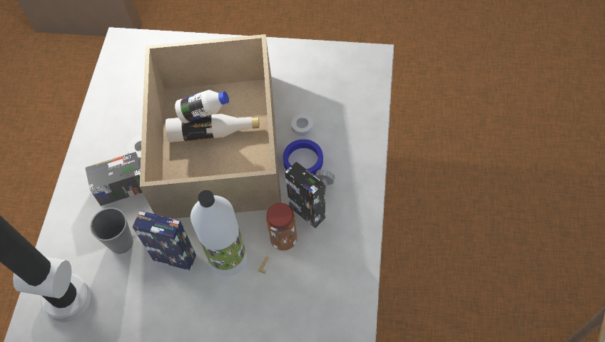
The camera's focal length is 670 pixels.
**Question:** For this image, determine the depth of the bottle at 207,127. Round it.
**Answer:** 1.7 metres.

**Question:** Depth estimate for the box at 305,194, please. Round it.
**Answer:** 1.5 metres.

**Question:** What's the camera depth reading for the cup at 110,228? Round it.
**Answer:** 1.6 metres.

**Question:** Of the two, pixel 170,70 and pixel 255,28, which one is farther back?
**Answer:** Pixel 255,28.

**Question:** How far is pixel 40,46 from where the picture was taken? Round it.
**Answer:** 2.8 metres.

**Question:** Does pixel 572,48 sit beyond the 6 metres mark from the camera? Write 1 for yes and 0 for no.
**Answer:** 0

